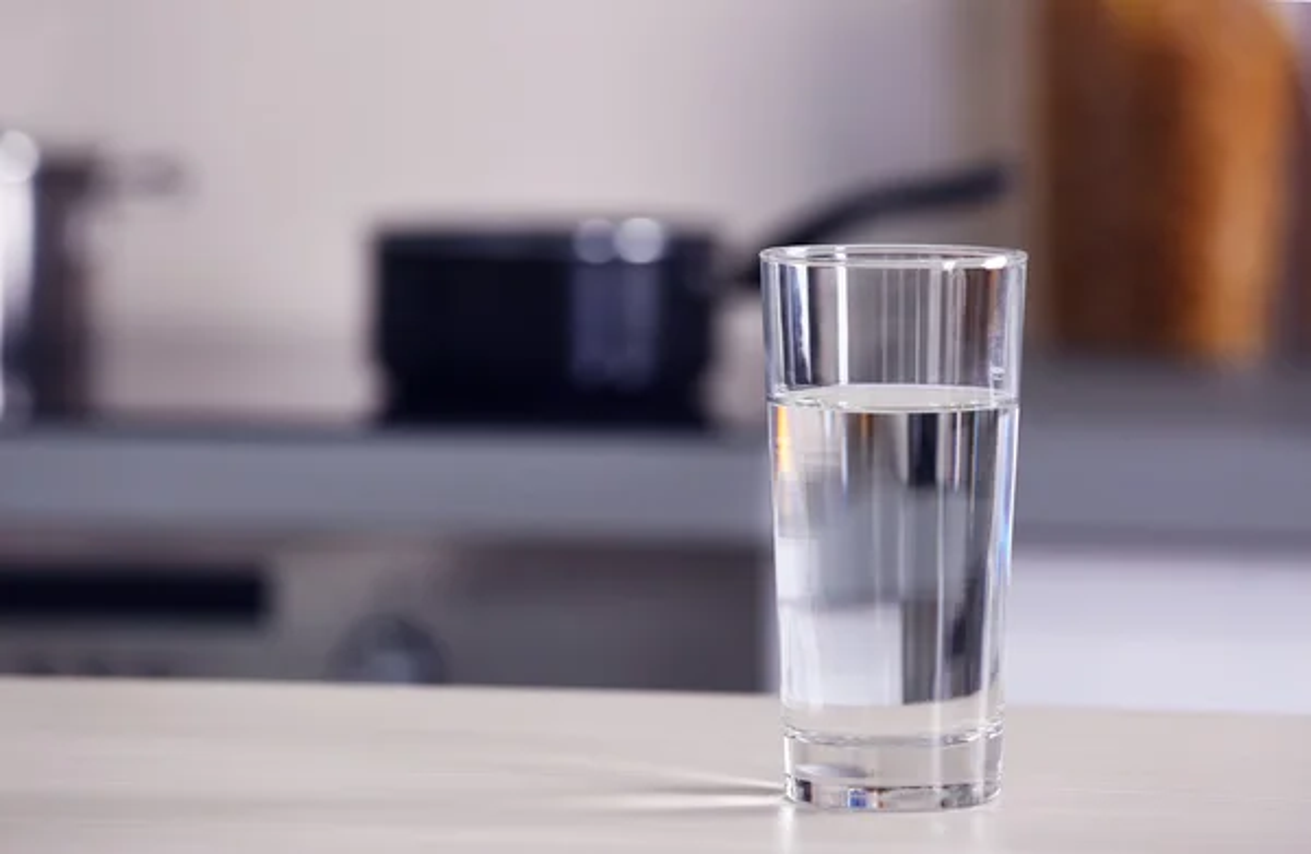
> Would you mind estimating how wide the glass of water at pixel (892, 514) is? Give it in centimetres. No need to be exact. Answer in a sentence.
I'd estimate 6 centimeters.
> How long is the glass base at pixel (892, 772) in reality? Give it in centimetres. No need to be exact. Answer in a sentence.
I'd guess 5 centimeters.
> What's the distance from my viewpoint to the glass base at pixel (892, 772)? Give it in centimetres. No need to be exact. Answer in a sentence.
Its depth is about 81 centimeters.
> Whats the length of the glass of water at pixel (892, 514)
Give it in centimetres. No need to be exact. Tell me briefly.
Best guess, 14 centimeters.
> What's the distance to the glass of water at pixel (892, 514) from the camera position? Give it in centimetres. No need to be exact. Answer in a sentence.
I'd say 81 centimeters.
